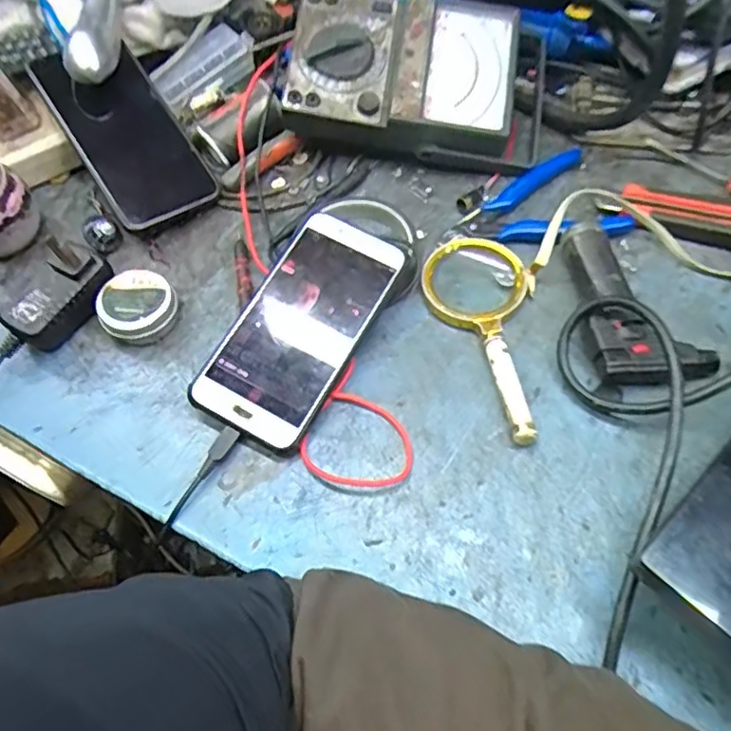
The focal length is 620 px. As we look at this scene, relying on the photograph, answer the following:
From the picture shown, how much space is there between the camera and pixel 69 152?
47.8 cm

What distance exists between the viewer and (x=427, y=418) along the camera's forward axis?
0.381 m

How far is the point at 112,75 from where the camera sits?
46.1 centimetres

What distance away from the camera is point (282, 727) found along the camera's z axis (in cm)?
23.8

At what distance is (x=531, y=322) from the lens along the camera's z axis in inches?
16.31

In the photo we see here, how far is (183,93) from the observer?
1.660 feet

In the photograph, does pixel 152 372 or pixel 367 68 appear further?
pixel 367 68

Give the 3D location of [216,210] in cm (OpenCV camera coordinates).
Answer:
(-11.3, -11.8, 47.5)

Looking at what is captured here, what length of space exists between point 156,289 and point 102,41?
19.2cm

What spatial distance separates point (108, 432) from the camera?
1.309ft

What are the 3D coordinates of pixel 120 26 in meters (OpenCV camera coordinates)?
(-0.190, -0.263, 0.483)

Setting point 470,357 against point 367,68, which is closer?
point 470,357

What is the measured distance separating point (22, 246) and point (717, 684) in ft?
1.675

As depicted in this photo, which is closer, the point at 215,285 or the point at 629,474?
the point at 629,474

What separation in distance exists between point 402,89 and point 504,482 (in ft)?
0.917

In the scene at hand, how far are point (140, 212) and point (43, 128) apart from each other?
3.96 inches

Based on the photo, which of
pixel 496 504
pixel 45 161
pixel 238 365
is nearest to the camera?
pixel 496 504

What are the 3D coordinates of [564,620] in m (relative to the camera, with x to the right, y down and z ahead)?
(0.103, 0.132, 0.322)

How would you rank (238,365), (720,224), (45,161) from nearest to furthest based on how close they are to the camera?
(238,365) → (720,224) → (45,161)

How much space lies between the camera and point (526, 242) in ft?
1.464

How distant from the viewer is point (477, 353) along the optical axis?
403mm

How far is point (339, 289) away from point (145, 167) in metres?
0.186

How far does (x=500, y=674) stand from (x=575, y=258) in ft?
0.866
